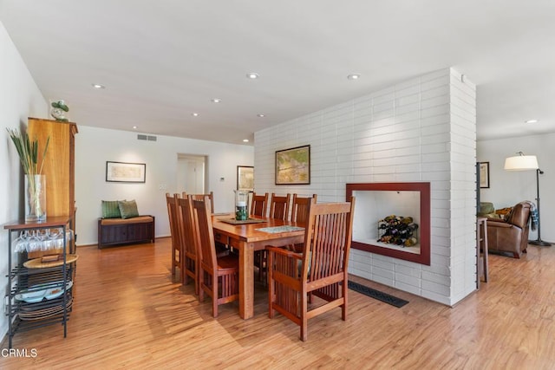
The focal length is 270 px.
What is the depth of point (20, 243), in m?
2.115
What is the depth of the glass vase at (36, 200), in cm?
231.1
